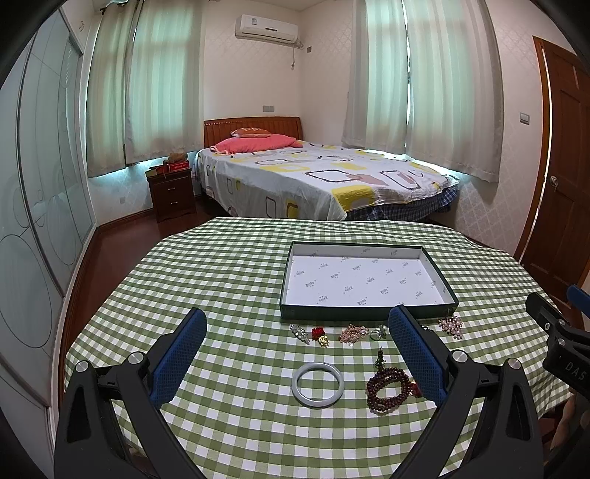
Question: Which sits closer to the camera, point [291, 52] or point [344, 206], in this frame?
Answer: It looks like point [344, 206] is nearer.

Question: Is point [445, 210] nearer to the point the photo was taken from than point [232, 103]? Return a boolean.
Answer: true

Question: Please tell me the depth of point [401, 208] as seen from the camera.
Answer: The camera is 1.07 m from point [401, 208].

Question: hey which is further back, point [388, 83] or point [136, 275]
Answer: Probably point [388, 83].

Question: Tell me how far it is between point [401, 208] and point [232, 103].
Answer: They're about 2.35 m apart.

